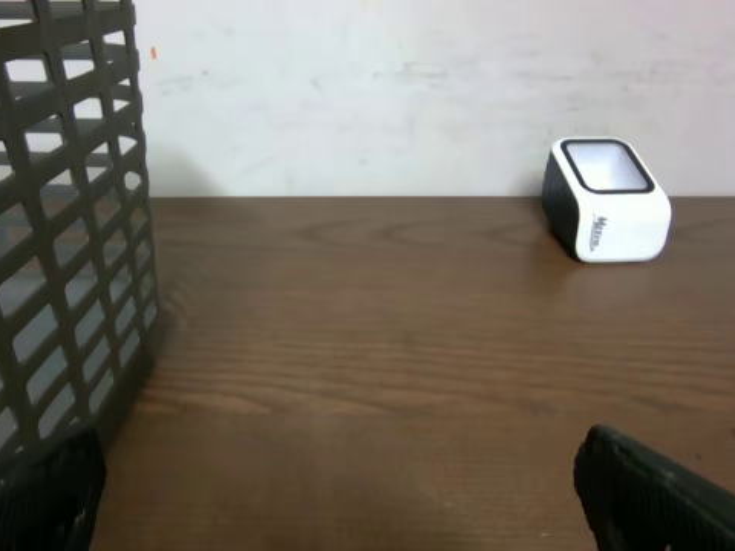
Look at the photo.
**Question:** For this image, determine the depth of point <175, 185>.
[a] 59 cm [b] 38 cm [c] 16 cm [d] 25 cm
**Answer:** a

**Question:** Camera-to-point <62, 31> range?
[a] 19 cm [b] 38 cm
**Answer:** a

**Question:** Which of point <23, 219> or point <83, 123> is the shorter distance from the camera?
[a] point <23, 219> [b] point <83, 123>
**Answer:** a

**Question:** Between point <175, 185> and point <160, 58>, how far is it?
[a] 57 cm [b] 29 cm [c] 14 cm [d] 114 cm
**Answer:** c

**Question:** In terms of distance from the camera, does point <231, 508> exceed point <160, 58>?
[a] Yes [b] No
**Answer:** b

